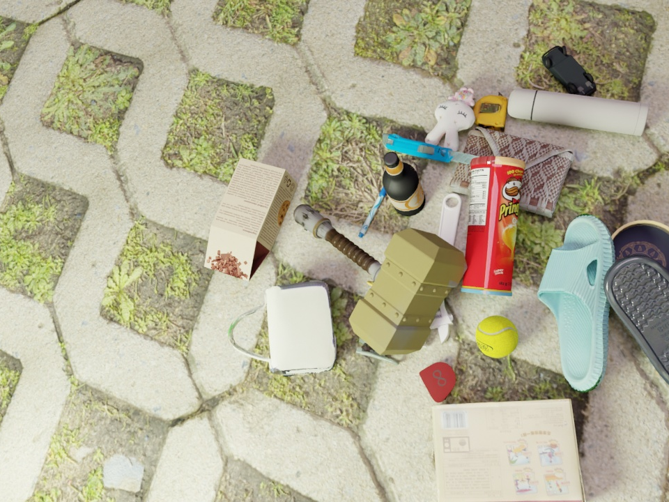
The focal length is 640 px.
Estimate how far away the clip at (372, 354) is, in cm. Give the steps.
Edge pixels: (358, 342), (398, 364)
Physical size across the view ≈ 7.6 cm
Size in pixels = sqrt((398 - 358)^2 + (364 - 342)^2) = 46 px
Distance from the camera = focal length * physical size / size in pixels = 640 * 7.6 / 46 = 105.7 cm
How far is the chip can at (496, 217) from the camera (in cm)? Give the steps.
Edge pixels: (498, 156), (486, 294)
Physical size across the view ≈ 22.1 cm
Size in pixels = sqrt((498 - 486)^2 + (294 - 156)^2) = 139 px
Distance from the camera = focal length * physical size / size in pixels = 640 * 22.1 / 139 = 101.8 cm
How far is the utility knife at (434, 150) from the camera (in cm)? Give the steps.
Edge pixels: (382, 139), (470, 163)
Physical size across the view ≈ 16.0 cm
Size in pixels = sqrt((470 - 382)^2 + (163 - 139)^2) = 91 px
Distance from the camera = focal length * physical size / size in pixels = 640 * 16.0 / 91 = 112.5 cm
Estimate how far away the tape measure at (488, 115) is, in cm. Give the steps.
Edge pixels: (499, 94), (499, 131)
Physical size across the view ≈ 6.5 cm
Size in pixels = 131 - 94 = 37 px
Distance from the camera = focal length * physical size / size in pixels = 640 * 6.5 / 37 = 112.4 cm
